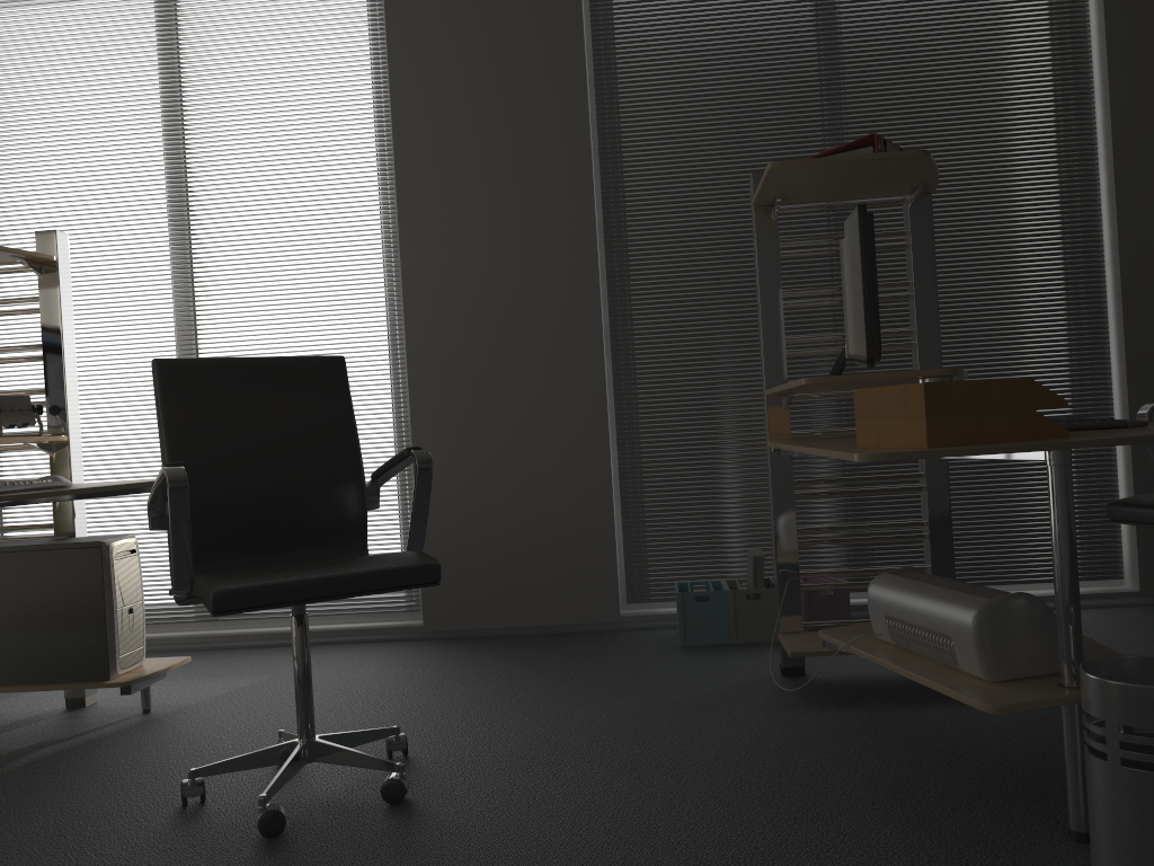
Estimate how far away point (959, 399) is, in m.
1.885
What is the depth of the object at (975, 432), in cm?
191.5
